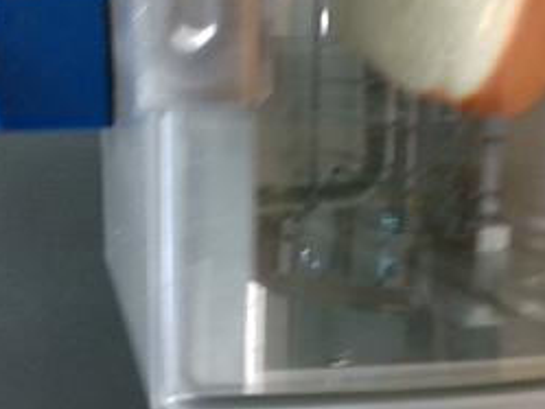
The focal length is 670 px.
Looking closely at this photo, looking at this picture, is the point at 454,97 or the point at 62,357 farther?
the point at 62,357

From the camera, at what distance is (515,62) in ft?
0.597

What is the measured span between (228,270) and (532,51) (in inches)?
3.99

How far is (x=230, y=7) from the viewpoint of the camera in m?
0.111

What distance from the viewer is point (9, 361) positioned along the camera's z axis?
602 mm

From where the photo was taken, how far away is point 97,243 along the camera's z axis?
570mm

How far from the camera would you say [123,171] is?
23.5cm

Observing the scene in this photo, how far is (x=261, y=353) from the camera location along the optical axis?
179mm

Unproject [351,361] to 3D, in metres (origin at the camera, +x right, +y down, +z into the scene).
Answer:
(0.022, 0.043, 0.183)

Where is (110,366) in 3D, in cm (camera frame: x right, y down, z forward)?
(-14.8, 14.9, 63.2)

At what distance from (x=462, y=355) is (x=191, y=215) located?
86 millimetres

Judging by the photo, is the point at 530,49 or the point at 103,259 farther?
the point at 103,259

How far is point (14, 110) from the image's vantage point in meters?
0.225

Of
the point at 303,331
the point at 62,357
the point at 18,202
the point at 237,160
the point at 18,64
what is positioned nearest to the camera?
the point at 237,160

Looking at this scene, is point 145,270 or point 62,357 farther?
point 62,357

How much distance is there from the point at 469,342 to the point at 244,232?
78mm

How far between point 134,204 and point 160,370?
0.185 ft

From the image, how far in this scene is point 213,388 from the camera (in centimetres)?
17.9

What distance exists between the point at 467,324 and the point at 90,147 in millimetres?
389

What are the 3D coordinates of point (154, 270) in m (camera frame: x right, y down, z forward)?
(-0.032, 0.018, 0.185)

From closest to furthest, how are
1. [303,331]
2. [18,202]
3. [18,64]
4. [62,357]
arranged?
[303,331] → [18,64] → [18,202] → [62,357]

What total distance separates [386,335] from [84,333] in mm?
461

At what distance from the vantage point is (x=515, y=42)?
17.8 cm
